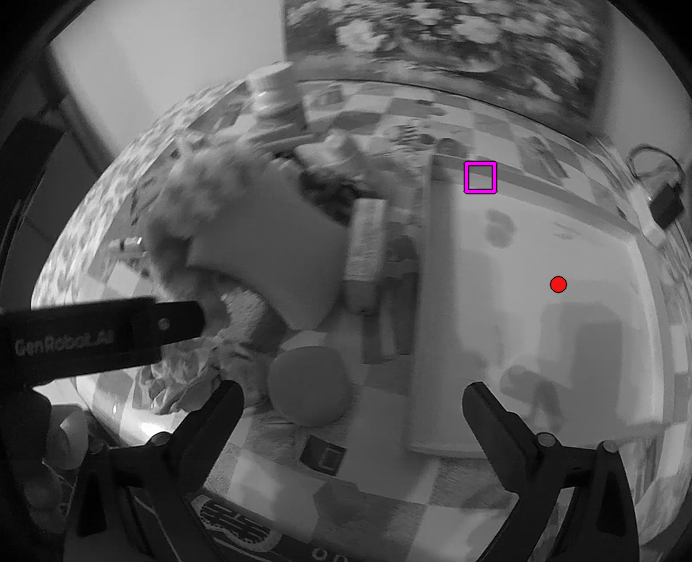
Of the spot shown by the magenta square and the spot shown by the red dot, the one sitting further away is the spot shown by the magenta square.
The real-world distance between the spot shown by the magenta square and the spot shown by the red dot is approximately 12.1 cm.
